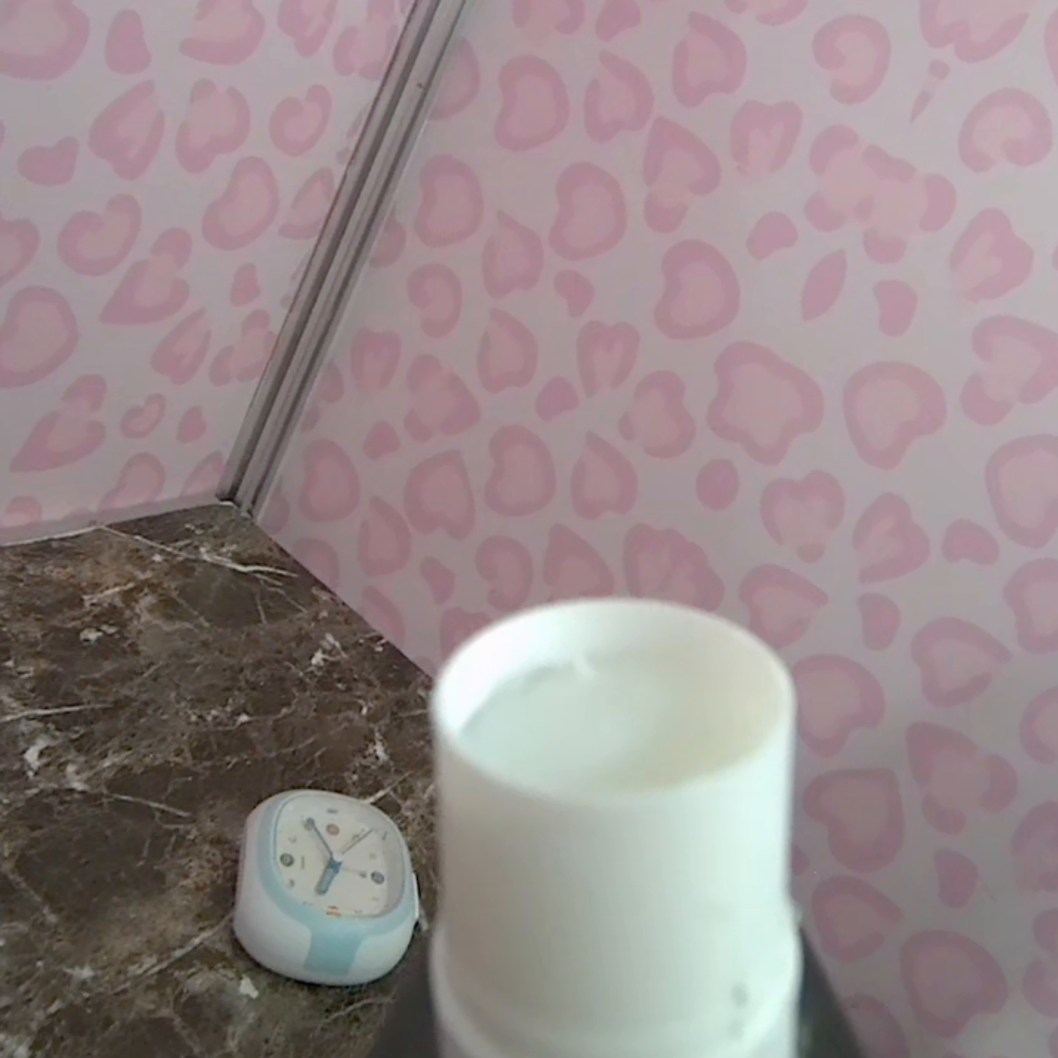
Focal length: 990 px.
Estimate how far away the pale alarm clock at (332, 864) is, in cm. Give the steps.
True size ≈ 9.6 cm
Endpoints: (314, 981), (343, 796)
Size in the image = sqrt((343 - 314)^2 + (981 - 796)^2) = 187 px
Distance = focal length * true size / size in the image = 990 * 9.6 / 187 = 50.8 cm
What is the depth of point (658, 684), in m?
0.064
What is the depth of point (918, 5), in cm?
69.0
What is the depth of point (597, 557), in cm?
80.2
